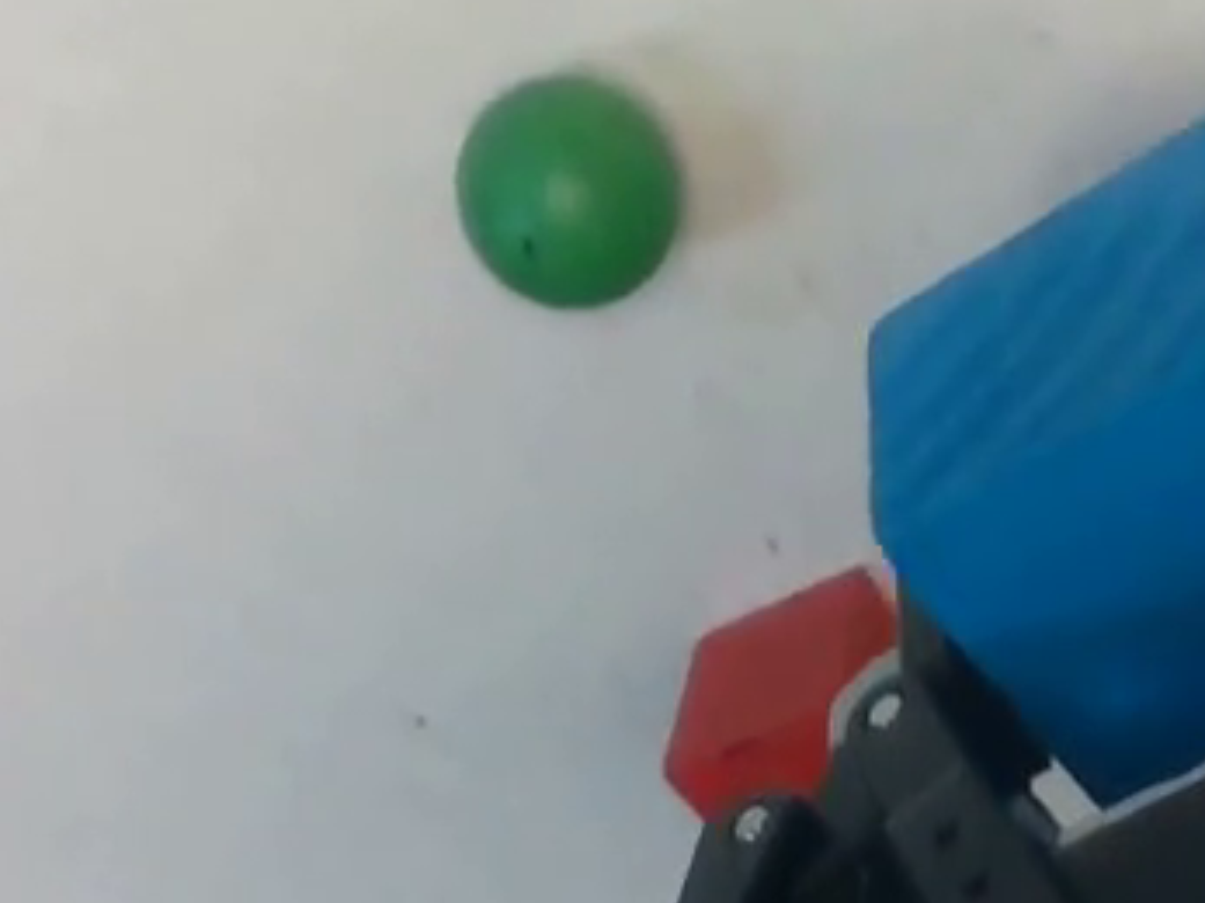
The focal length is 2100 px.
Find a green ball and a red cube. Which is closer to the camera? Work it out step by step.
Green ball: at (564, 185), depth ≈ 39.9 cm
Red cube: at (772, 696), depth ≈ 47.8 cm
Comparison: 39.9 < 47.8
Closer to the camera: green ball
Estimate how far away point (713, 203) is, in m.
0.440
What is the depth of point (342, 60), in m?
0.428
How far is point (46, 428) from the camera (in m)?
0.496
